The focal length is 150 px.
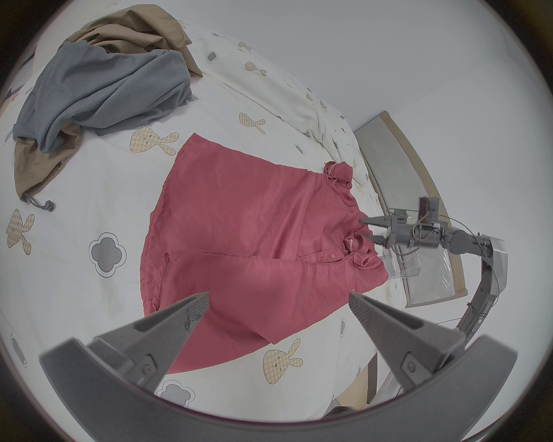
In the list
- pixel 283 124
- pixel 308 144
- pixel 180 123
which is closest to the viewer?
pixel 180 123

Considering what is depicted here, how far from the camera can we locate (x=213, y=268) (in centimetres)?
17.4

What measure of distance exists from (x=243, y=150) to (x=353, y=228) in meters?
0.367

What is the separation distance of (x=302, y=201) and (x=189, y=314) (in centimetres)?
27.1

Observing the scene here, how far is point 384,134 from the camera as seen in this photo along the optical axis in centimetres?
96.6

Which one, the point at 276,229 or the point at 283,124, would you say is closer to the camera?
the point at 276,229

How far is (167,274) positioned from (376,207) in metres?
1.040

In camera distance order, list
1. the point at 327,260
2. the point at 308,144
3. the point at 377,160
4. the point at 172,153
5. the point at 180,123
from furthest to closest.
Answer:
the point at 377,160 → the point at 308,144 → the point at 327,260 → the point at 180,123 → the point at 172,153

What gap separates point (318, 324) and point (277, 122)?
566 millimetres

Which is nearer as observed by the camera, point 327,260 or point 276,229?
point 276,229

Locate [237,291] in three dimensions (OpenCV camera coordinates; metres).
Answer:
(-0.049, 0.087, 0.173)

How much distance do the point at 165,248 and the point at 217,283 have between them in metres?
0.076

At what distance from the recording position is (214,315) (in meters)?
0.149

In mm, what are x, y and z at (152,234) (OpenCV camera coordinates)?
(-146, 15, 144)

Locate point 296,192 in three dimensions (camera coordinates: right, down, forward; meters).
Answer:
(0.044, -0.063, 0.319)

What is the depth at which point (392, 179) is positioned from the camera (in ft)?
2.994

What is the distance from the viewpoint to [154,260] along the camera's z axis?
13.8 centimetres

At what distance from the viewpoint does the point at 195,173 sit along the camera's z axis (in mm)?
203

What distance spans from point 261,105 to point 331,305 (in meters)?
0.601

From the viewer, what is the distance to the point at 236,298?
16.8cm

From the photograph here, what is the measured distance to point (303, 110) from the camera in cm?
47.3

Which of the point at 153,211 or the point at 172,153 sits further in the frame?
the point at 172,153

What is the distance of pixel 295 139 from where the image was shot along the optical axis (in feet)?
1.546
